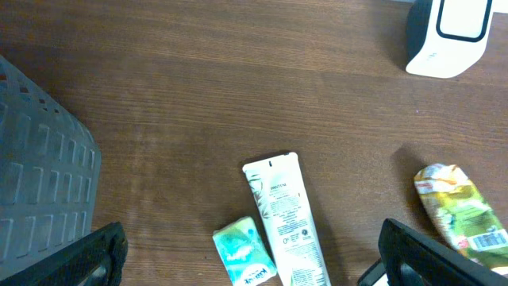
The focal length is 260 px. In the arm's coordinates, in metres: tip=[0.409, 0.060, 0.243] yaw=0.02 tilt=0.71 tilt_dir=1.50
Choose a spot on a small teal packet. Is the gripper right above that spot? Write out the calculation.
Small teal packet: at (248, 262)
Spot straight below the gripper: (238, 217)
Offset right in the picture ~ 0.012 m
Offset up in the picture ~ -0.050 m
Picture right, in the arm's axes = (cos(yaw), sin(yaw)) = (cos(0.02), sin(0.02)) = (1.000, 0.020)
Picture up, in the arm's axes = (-sin(yaw), cos(yaw)) = (-0.020, 1.000)
Move = offset right * picture right + offset up * picture up = 0.012 * (1.000, 0.020) + (-0.050) * (-0.020, 1.000) = (0.013, -0.050) m
Target = tip + move = (0.409, 0.060) + (0.013, -0.050) = (0.422, 0.010) m
Length of the move = sqrt(0.013**2 + (-0.050)**2) = 0.052 m
Lined up (within 0.02 m)? 0.052 >= 0.02, so no
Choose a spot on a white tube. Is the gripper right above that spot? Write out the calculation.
White tube: at (274, 173)
Spot straight below the gripper: (238, 217)
Offset right in the picture ~ 0.045 m
Offset up in the picture ~ 0.056 m
Picture right, in the arm's axes = (cos(yaw), sin(yaw)) = (cos(0.02), sin(0.02)) = (1.000, 0.020)
Picture up, in the arm's axes = (-sin(yaw), cos(yaw)) = (-0.020, 1.000)
Move = offset right * picture right + offset up * picture up = 0.045 * (1.000, 0.020) + 0.056 * (-0.020, 1.000) = (0.044, 0.057) m
Target = tip + move = (0.409, 0.060) + (0.044, 0.057) = (0.453, 0.117) m
Length of the move = sqrt(0.044**2 + 0.057**2) = 0.072 m
Lined up (within 0.02 m)? 0.072 >= 0.02, so no
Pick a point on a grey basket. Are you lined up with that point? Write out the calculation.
Grey basket: at (50, 153)
Spot straight below the gripper: (238, 217)
Offset right in the picture ~ -0.162 m
Offset up in the picture ~ 0.053 m
Picture right, in the arm's axes = (cos(yaw), sin(yaw)) = (cos(0.02), sin(0.02)) = (1.000, 0.020)
Picture up, in the arm's axes = (-sin(yaw), cos(yaw)) = (-0.020, 1.000)
Move = offset right * picture right + offset up * picture up = -0.162 * (1.000, 0.020) + 0.053 * (-0.020, 1.000) = (-0.163, 0.050) m
Target = tip + move = (0.409, 0.060) + (-0.163, 0.050) = (0.246, 0.110) m
Length of the move = sqrt((-0.163)**2 + 0.050**2) = 0.170 m
Lined up (within 0.02 m)? 0.170 >= 0.02, so no
